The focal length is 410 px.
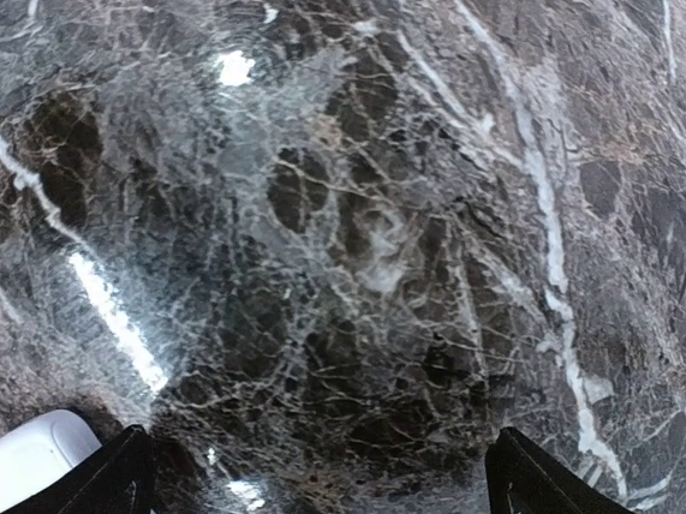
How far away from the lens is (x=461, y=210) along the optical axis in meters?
0.099

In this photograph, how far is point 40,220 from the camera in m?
0.092

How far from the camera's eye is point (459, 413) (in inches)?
3.98

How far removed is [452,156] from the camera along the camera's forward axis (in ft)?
0.321

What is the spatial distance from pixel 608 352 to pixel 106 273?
0.467 feet

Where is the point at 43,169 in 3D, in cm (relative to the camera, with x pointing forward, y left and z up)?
(9.2, 8.3, 2.4)

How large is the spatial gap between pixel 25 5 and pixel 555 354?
19.5cm

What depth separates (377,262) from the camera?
98 millimetres

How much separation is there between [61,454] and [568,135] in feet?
0.525

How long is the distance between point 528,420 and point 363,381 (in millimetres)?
50

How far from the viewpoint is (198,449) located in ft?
0.320

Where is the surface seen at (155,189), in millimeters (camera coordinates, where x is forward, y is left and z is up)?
(94, 46, 17)

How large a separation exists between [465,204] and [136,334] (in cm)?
9.0

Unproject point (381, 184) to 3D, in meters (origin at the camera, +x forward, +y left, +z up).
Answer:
(0.097, -0.009, 0.017)

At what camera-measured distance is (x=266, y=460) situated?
0.099m

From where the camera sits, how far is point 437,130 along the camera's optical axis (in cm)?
9.7

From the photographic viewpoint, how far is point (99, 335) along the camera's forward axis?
95 mm

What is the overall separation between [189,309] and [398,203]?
57 millimetres
